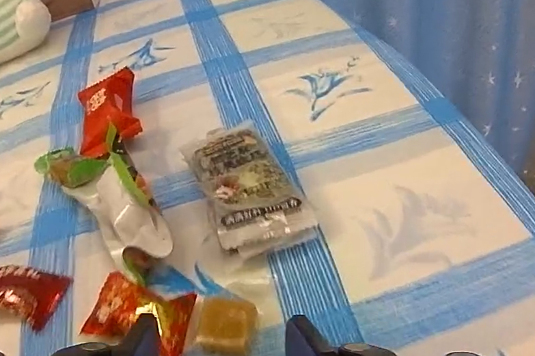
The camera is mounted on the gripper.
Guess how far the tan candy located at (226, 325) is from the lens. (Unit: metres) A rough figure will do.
0.19 metres
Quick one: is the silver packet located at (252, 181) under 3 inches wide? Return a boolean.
True
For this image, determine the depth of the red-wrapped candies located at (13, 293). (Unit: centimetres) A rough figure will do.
22 centimetres
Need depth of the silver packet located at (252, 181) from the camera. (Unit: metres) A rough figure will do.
0.23 metres
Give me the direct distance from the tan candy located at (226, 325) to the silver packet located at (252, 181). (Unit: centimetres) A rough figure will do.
7 centimetres
